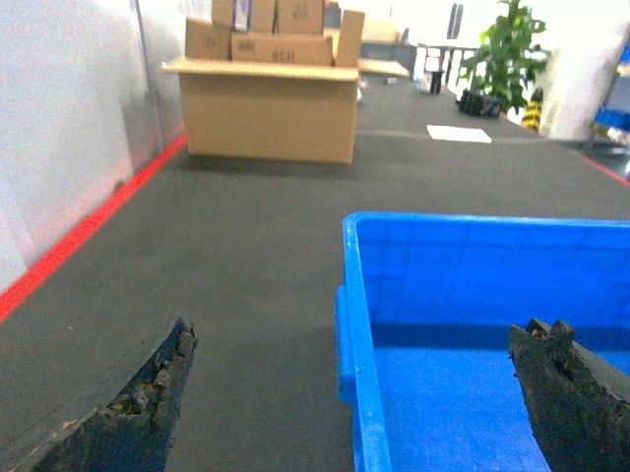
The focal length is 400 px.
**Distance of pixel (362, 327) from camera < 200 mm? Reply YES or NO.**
NO

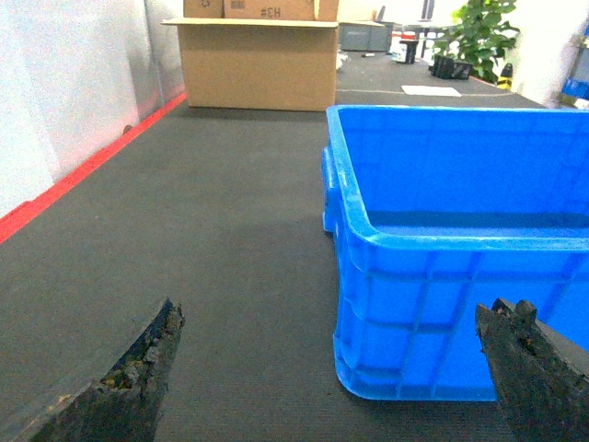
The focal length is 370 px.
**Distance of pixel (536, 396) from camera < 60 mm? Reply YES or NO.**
NO

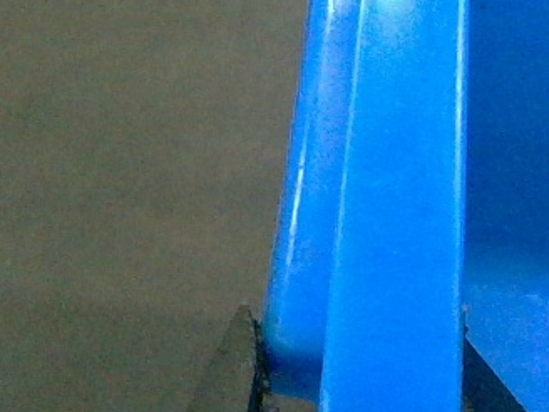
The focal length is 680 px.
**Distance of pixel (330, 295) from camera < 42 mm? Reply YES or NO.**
NO

